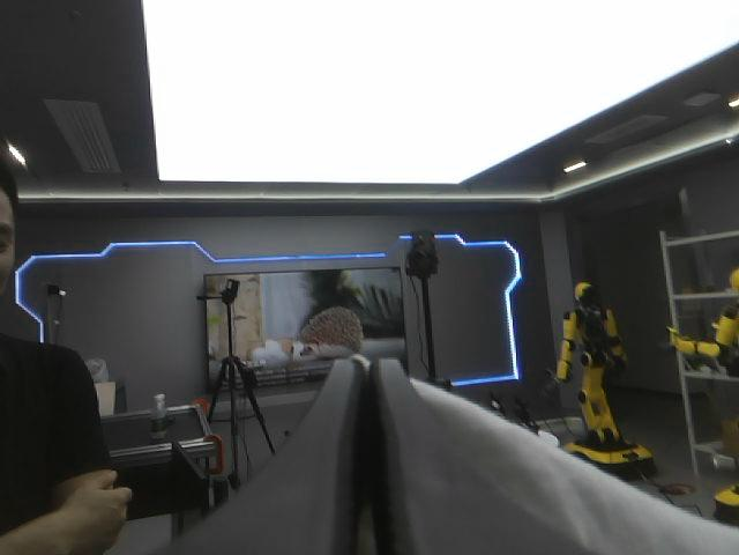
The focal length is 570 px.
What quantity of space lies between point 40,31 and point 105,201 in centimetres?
238.6

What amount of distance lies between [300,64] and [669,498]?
11.931 ft

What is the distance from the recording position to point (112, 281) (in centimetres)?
513.7

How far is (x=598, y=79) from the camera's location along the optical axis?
3429 mm

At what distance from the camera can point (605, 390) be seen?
4.764 metres

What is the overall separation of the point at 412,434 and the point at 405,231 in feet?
19.803

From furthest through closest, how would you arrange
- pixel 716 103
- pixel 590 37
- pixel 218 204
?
pixel 218 204 > pixel 716 103 > pixel 590 37

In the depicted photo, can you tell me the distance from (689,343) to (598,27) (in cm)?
217.1

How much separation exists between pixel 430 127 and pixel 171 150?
6.523ft

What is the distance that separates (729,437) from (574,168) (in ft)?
9.312

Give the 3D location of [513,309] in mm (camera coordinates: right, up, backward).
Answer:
(1591, -651, -6139)

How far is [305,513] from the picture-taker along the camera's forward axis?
0.066 metres

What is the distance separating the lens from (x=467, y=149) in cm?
468.5

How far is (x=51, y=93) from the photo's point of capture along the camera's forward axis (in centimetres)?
348.1

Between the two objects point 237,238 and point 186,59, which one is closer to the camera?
point 186,59

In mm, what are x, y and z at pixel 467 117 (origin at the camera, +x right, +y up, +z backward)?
(712, 918, -3994)

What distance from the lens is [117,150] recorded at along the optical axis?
4.403m

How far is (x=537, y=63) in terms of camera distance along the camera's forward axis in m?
3.215

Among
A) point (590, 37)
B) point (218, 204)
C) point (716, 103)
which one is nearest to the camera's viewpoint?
point (590, 37)

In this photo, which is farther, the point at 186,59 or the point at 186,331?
the point at 186,331

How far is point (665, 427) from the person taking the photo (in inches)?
209.80

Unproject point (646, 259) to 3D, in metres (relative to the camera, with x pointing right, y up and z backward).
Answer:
(2.890, -0.112, -5.921)

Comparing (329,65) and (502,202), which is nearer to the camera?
(329,65)
